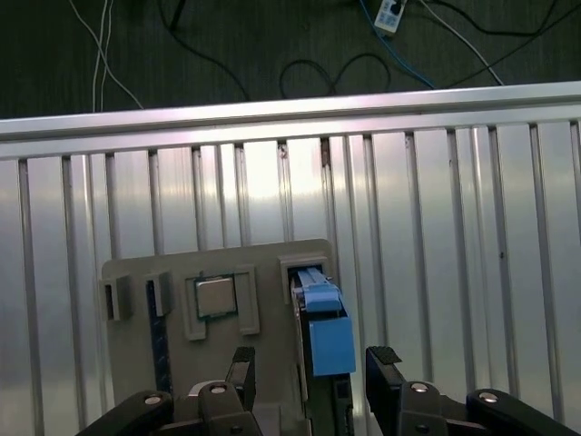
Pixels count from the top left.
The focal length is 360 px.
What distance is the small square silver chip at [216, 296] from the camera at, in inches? 12.3 in
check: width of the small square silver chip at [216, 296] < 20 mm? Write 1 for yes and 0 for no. 0
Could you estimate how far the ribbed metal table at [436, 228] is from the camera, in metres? 0.336 m
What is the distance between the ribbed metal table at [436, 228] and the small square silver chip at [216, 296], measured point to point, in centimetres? 21.0 cm
